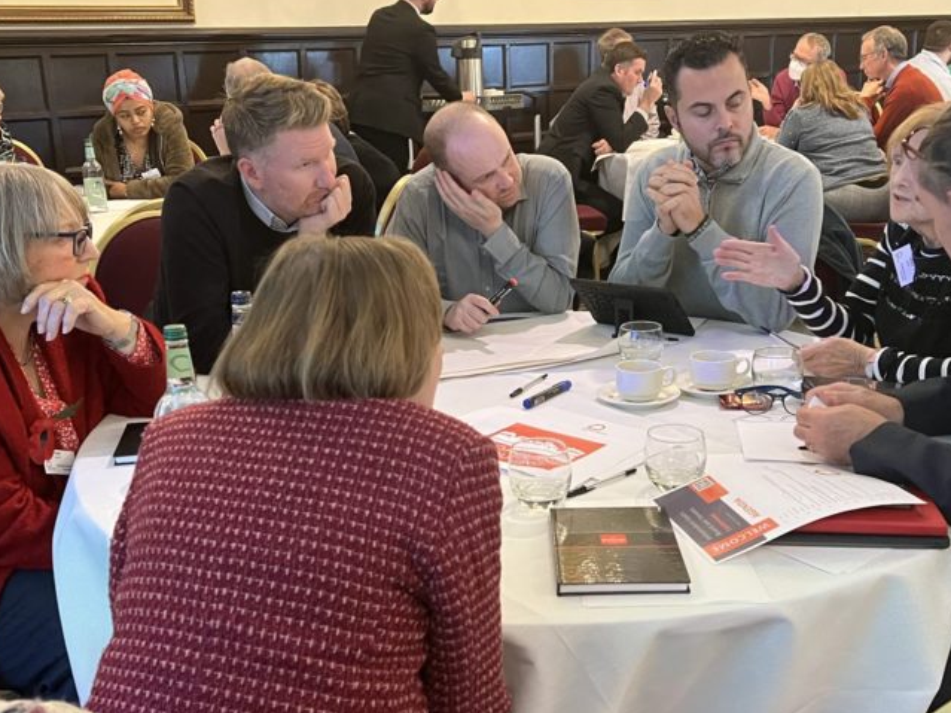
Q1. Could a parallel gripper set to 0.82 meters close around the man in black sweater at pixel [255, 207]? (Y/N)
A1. Y

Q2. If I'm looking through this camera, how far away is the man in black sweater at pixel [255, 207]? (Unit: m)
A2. approximately 3.06 meters

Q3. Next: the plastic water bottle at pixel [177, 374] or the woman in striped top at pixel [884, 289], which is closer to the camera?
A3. the plastic water bottle

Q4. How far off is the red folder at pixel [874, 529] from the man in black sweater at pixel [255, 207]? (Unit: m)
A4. approximately 1.68 meters

